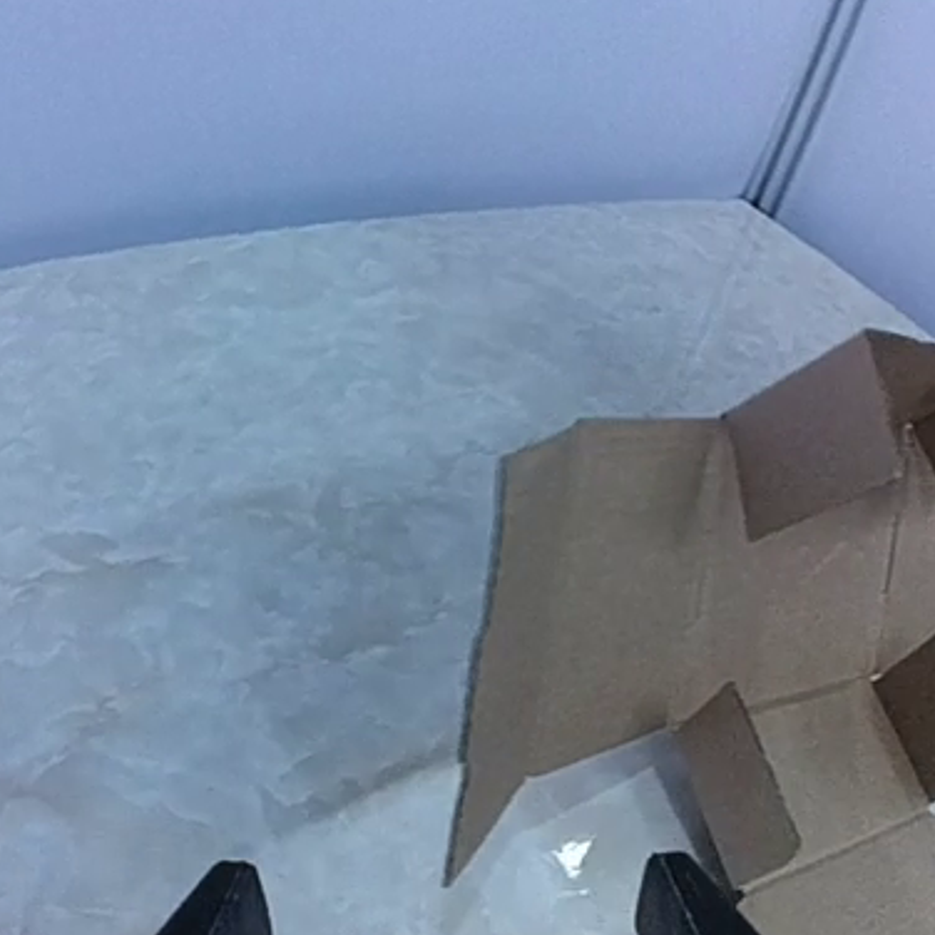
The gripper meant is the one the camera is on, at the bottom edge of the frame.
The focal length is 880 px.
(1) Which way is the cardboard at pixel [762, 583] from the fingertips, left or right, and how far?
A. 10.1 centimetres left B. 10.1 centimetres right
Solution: B
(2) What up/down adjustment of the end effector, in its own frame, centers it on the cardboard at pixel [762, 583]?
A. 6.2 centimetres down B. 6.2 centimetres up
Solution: A
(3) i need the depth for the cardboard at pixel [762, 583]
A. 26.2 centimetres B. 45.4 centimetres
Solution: A
